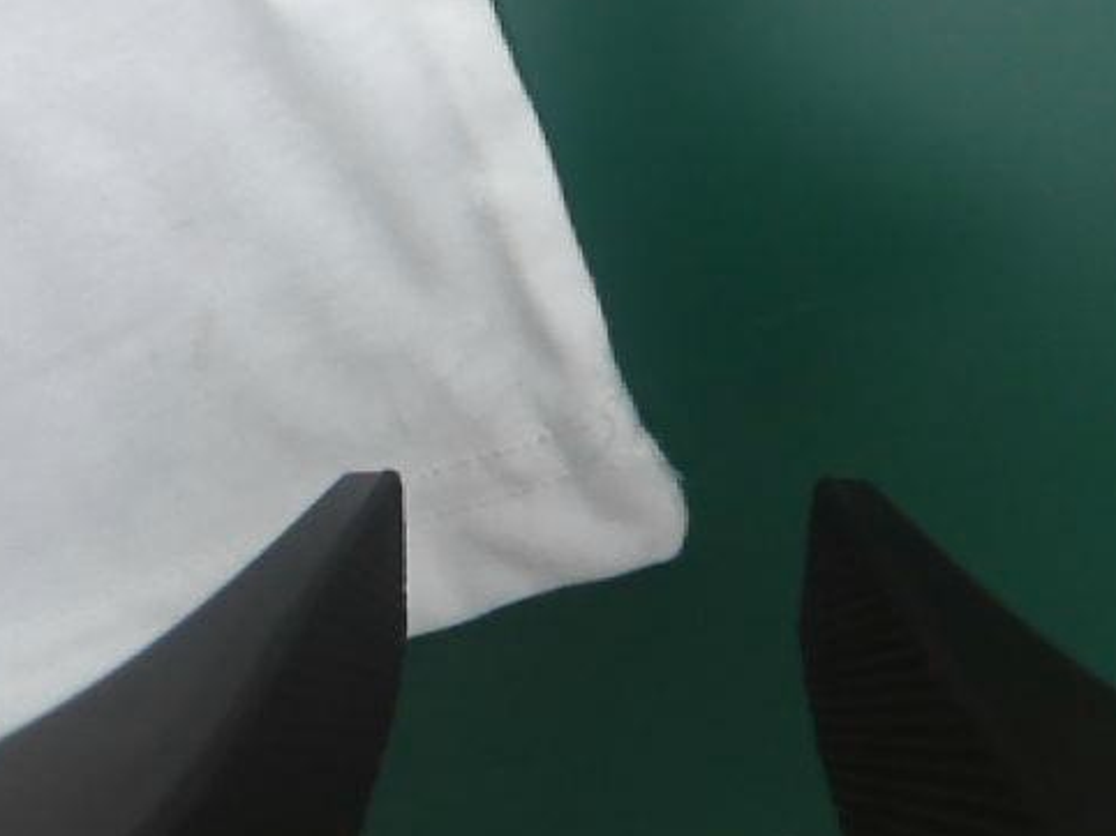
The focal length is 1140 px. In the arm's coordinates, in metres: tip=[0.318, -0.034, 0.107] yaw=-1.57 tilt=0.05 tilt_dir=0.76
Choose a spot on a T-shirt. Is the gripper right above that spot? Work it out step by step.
T-shirt: at (160, 220)
Where the gripper would land: (612, 418)
Offset right in the picture ≈ -0.058 m
Offset up in the picture ≈ 0.026 m
Picture right, in the arm's axes = (cos(yaw), sin(yaw)) = (cos(-1.57), sin(-1.57)) = (0.001, -1.000)
Picture up, in the arm's axes = (-sin(yaw), cos(yaw)) = (1.000, 0.001)
Move = offset right × picture right + offset up × picture up = -0.058 × (0.001, -1.000) + 0.026 × (1.000, 0.001) = (0.026, 0.058) m
New position = tip + move = (0.318, -0.034) + (0.026, 0.058) = (0.344, 0.024) m
Distance to move = √(0.026² + 0.058²) = 0.064 m
Lined up (within 0.02 m)? 0.064 ≥ 0.02, so no
